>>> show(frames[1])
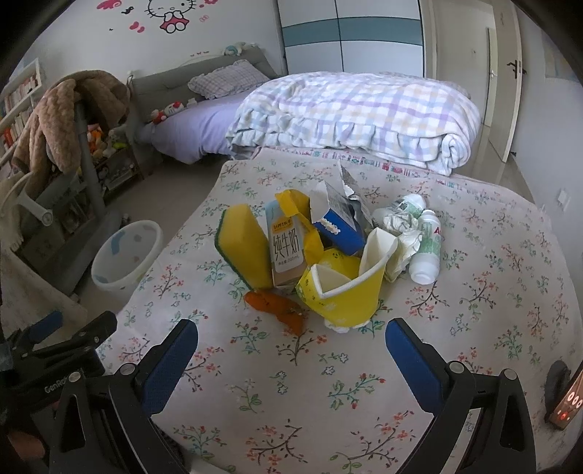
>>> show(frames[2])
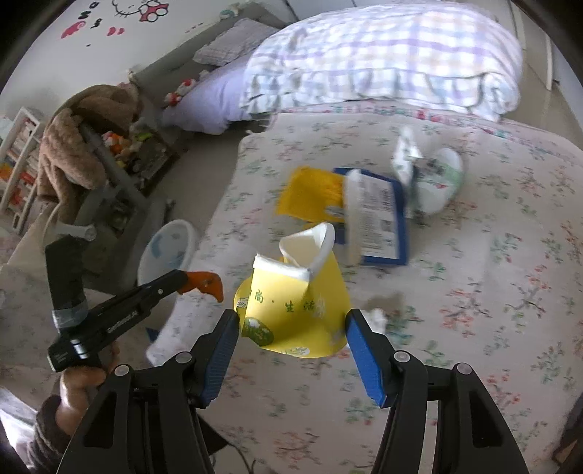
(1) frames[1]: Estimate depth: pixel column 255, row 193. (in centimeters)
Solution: Roughly 40.3 cm from the viewpoint.
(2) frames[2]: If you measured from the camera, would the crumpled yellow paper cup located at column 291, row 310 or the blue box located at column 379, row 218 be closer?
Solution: The crumpled yellow paper cup is closest.
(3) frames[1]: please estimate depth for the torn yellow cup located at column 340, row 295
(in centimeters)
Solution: 15.0 cm or so.
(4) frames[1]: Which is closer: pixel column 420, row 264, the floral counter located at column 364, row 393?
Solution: The floral counter located at column 364, row 393 is closest.
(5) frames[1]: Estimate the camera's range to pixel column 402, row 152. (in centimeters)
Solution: About 37.6 cm.
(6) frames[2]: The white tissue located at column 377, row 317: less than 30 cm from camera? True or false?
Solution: true
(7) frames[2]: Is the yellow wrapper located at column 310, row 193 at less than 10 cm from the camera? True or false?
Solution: false
